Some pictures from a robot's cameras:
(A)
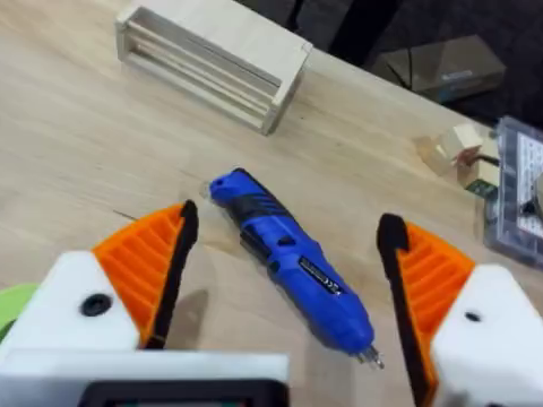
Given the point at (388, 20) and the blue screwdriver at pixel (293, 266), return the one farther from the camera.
the point at (388, 20)
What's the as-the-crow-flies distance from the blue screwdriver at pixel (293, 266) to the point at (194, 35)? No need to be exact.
roughly 26 cm
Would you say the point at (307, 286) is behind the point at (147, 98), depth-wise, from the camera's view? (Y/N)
N
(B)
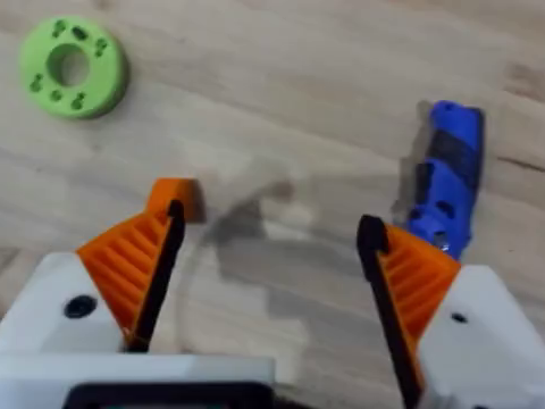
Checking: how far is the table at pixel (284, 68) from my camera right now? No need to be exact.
roughly 37 cm
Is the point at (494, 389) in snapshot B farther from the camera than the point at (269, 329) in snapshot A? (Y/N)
N
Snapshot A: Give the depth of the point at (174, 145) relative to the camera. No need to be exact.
roughly 43 cm
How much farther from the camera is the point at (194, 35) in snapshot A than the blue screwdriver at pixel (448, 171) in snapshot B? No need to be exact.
9 cm
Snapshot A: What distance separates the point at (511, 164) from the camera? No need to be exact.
roughly 50 cm
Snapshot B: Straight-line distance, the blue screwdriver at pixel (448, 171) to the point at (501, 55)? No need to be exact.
roughly 13 cm
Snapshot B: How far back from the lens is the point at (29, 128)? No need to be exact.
roughly 37 cm
